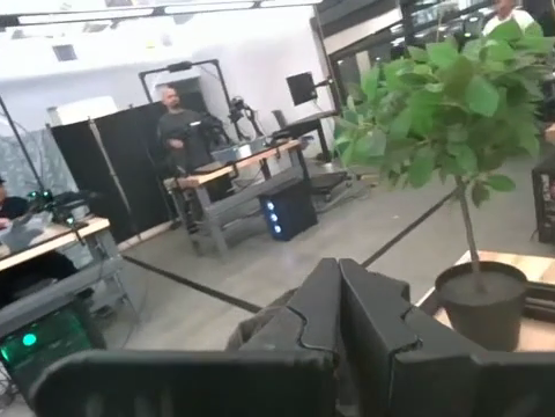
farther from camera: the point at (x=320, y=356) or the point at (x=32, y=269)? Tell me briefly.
I'd go with the point at (x=32, y=269).
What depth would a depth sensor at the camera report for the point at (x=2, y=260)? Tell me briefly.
Maybe 7.5 ft.
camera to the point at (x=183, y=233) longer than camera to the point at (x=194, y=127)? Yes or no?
Yes
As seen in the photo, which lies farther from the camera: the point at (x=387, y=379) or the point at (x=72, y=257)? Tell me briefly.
The point at (x=72, y=257).
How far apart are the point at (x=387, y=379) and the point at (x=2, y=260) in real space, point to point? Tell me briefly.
My estimate is 9.0 ft.
